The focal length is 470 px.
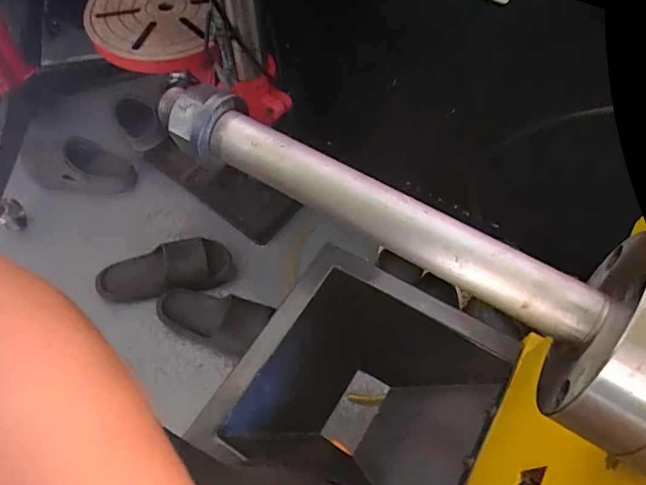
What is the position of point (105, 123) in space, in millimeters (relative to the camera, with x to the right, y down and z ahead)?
(-482, -264, 1034)

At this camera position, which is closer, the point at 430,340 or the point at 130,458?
the point at 130,458

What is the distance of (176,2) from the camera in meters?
0.84

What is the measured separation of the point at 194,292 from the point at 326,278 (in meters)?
0.45

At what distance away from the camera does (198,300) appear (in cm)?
93.4

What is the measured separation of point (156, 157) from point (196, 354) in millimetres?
457

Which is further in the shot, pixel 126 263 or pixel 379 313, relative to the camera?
pixel 126 263

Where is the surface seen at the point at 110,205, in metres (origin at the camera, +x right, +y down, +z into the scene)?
(-0.505, -0.088, 1.108)

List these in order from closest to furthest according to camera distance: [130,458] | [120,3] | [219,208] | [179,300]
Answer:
[130,458] < [120,3] < [179,300] < [219,208]

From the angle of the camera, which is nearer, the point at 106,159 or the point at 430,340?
the point at 430,340

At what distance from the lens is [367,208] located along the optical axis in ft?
0.74

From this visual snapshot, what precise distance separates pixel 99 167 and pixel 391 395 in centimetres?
88.5

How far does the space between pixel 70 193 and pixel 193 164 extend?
33.2 cm

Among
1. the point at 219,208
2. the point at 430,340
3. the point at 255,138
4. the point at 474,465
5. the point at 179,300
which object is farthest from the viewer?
the point at 219,208

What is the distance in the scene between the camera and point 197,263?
0.95m

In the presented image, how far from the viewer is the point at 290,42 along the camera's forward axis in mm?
810

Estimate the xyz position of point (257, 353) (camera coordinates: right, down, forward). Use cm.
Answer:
(-7.6, 12.7, 53.5)

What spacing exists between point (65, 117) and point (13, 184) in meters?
0.21

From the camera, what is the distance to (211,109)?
24.4cm

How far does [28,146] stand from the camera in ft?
3.81

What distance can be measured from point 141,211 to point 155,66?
0.42 m

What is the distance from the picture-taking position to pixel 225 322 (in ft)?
2.96

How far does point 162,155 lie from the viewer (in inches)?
41.10
